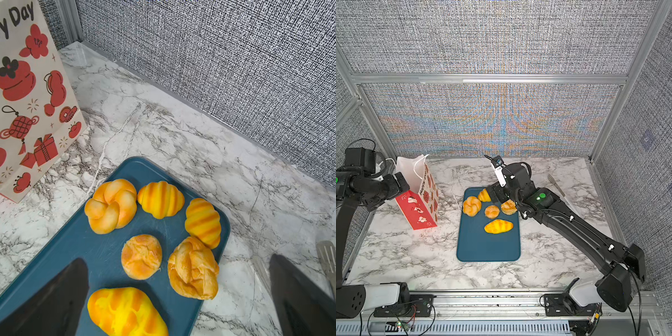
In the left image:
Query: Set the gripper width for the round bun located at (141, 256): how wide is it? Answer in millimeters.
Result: About 67 millimeters.
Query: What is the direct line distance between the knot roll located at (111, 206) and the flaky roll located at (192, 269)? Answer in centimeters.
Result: About 17.5 centimeters.
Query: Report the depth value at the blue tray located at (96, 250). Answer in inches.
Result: About 13.2 inches.
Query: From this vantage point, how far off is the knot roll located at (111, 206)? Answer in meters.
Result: About 0.344 meters.
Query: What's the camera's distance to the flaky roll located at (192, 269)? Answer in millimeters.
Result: About 306 millimeters.
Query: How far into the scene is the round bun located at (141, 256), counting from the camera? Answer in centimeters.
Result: About 30.6 centimeters.
